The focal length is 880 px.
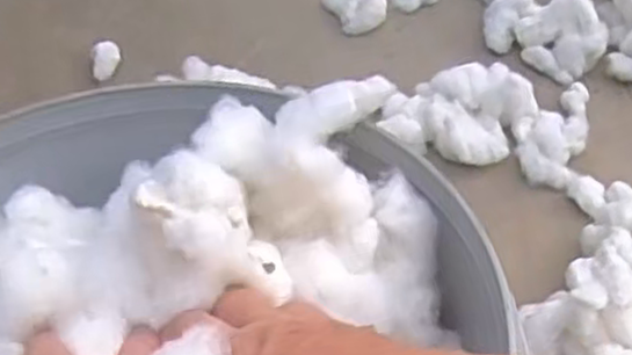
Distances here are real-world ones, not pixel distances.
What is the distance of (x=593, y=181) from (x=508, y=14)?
291 millimetres

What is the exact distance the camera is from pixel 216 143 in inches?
15.28

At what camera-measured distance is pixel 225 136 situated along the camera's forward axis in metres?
0.39

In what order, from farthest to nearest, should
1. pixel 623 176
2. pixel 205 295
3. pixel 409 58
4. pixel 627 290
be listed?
pixel 409 58
pixel 623 176
pixel 627 290
pixel 205 295

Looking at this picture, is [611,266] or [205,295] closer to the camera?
[205,295]

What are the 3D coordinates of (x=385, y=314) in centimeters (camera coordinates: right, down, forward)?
(2.9, 5.8, 36.8)

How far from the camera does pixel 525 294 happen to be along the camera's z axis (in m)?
0.84

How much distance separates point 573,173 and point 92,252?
640mm

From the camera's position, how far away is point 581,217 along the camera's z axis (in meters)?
0.87

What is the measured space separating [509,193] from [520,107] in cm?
10.7

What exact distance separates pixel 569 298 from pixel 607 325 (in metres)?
0.04

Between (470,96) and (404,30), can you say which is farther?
(404,30)

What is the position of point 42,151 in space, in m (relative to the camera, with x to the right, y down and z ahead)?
(-0.135, -0.013, 0.446)

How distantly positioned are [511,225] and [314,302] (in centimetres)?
55.9

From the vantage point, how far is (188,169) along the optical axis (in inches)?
13.80

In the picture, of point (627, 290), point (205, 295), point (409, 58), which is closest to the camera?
point (205, 295)

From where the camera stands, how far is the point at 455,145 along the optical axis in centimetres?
92.2

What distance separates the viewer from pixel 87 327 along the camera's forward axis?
13.90 inches

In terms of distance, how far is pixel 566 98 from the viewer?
1000mm

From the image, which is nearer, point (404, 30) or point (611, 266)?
point (611, 266)

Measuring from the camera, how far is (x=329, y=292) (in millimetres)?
368

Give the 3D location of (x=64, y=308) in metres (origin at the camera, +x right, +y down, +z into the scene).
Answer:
(-0.102, 0.053, 0.362)

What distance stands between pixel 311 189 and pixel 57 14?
0.95m
